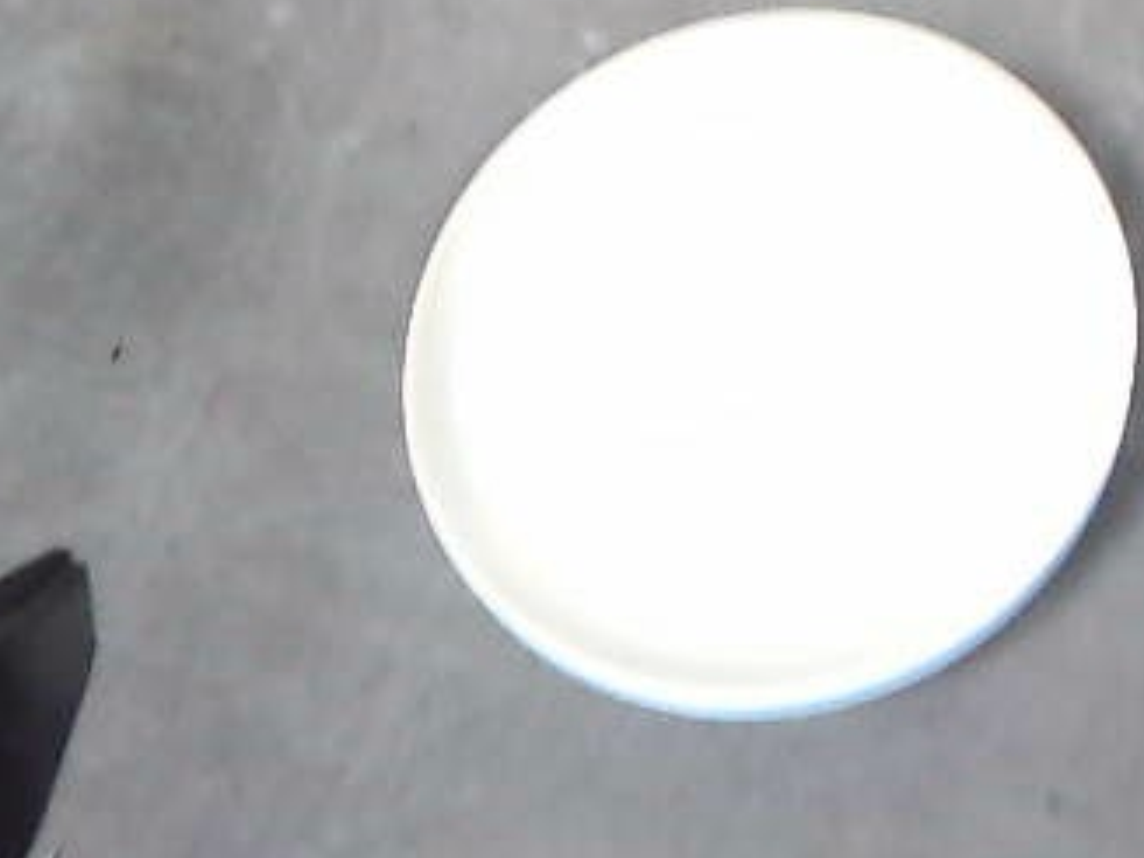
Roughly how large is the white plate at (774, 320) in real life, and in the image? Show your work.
Physical size ≈ 20.5 cm
Edge pixels: (407, 364), (1131, 364)
Apparent size = 1131 − 407 = 724 px
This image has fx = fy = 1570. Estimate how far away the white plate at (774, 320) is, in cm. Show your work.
Depth = focal length × physical size / apparent size = 1570 × 20.5 / 724 = 44.5 cm
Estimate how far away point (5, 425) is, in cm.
51.3
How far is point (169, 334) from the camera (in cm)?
51.2
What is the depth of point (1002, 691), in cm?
39.9
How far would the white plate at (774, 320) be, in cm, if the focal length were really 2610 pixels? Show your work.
Depth = focal length × physical size / apparent size = 2610 × 20.5 / 724 = 73.9 cm
